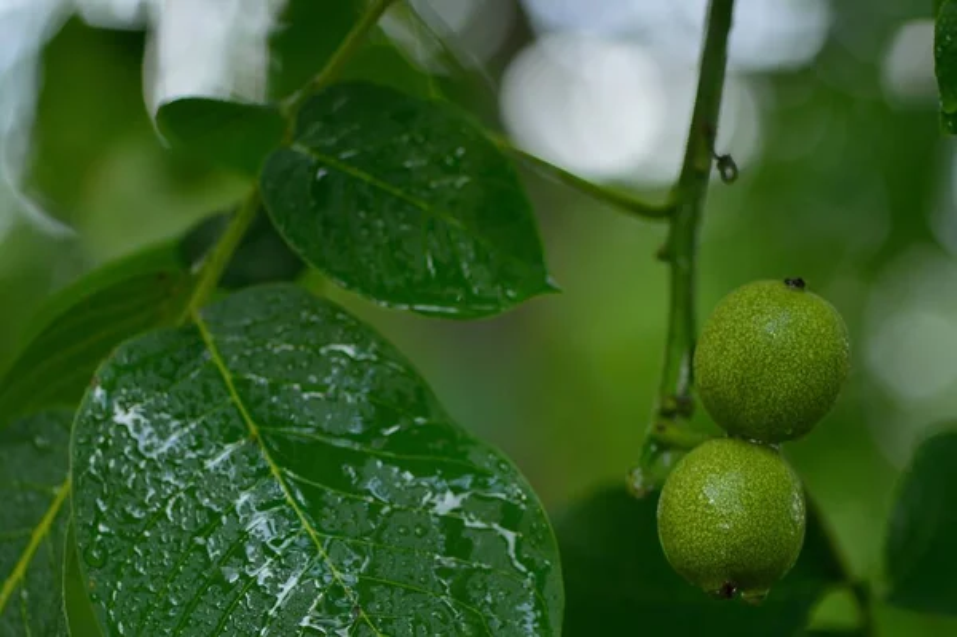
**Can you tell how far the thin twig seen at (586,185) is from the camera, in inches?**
18.9 in

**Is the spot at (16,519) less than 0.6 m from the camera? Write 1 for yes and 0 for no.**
1

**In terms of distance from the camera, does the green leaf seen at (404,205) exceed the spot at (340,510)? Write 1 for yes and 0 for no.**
1

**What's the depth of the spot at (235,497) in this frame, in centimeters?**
39.3 cm

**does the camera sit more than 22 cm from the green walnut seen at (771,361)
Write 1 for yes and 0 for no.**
1

